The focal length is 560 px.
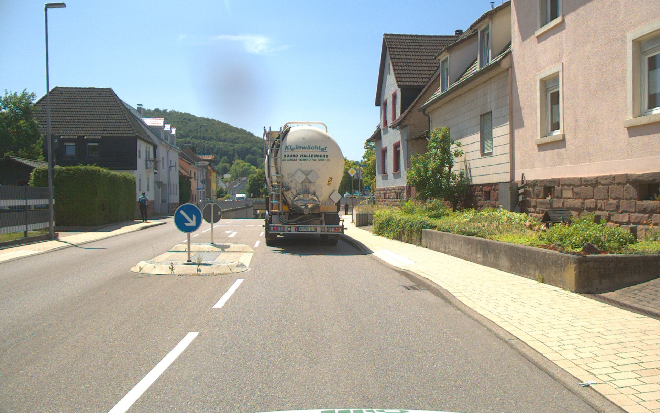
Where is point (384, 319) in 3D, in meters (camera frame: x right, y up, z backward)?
(0.63, -1.43, -7.19)

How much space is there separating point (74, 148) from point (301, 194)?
40.6 meters

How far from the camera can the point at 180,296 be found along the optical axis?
872cm

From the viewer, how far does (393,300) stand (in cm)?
853

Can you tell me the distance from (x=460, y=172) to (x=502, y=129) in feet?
10.1

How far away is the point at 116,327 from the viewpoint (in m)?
6.63

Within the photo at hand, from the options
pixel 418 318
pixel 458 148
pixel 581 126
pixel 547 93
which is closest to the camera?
pixel 418 318

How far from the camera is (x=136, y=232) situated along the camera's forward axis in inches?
994

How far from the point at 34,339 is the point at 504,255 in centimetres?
832

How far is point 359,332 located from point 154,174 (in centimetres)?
5761

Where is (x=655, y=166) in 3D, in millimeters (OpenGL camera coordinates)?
(6279, 688, -10898)

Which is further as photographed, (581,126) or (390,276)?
(581,126)

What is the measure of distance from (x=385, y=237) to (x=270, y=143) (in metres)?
5.46

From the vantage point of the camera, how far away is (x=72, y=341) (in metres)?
5.91

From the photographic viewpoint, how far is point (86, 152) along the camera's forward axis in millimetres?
47831

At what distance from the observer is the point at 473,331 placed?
21.6ft

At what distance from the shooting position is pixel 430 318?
729 cm

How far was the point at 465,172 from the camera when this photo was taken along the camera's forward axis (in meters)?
20.8

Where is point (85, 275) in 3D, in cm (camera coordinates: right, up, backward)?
(-497, -138, -1102)

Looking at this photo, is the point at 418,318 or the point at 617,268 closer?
the point at 418,318

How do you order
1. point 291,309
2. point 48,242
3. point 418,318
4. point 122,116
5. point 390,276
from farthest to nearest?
1. point 122,116
2. point 48,242
3. point 390,276
4. point 291,309
5. point 418,318

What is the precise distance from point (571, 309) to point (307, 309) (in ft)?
11.5

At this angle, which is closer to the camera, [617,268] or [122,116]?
[617,268]
